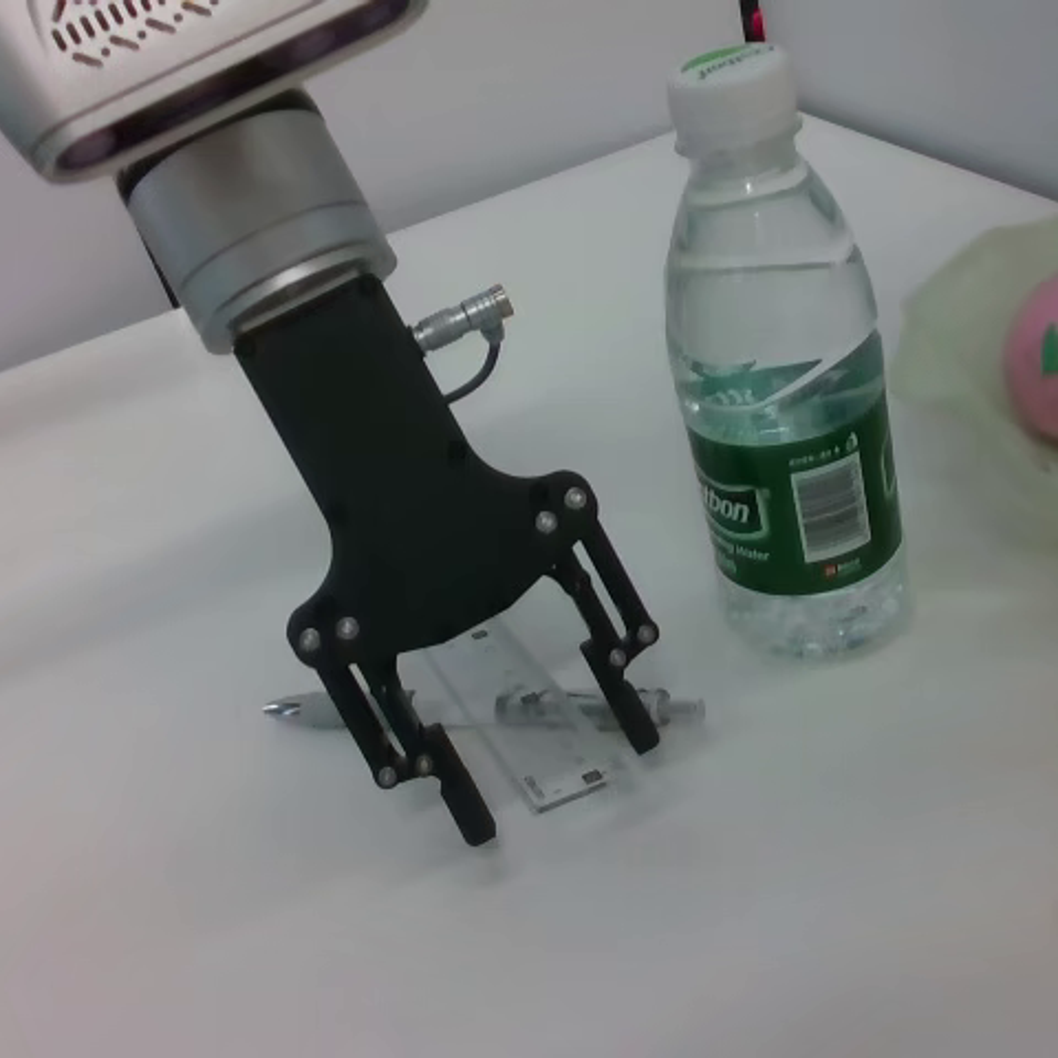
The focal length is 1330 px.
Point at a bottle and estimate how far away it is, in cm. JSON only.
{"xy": [772, 307], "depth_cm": 35.3}
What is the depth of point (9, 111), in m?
0.273
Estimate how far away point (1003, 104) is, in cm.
69.0
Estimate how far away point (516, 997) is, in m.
0.337
